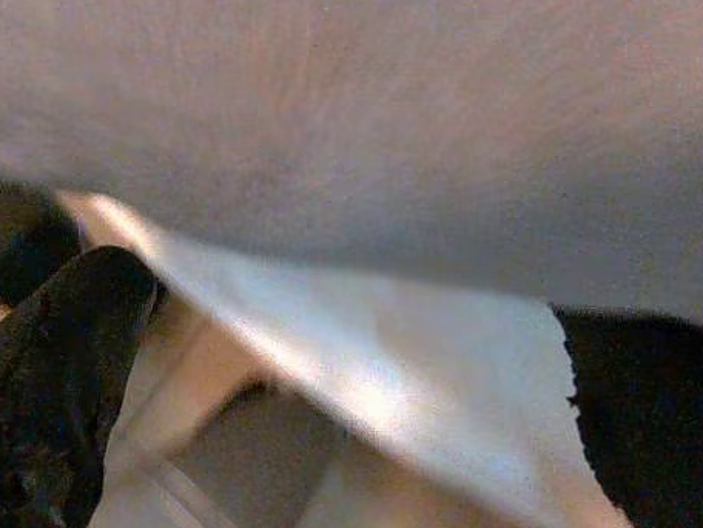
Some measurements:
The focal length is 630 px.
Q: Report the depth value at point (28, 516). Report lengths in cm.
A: 6.3cm
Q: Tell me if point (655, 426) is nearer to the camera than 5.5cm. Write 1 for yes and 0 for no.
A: 0
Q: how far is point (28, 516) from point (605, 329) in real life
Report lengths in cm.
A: 7.2cm
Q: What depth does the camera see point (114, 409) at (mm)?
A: 78mm
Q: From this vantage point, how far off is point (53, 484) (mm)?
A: 66mm
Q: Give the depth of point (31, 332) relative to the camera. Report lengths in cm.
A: 7.1cm
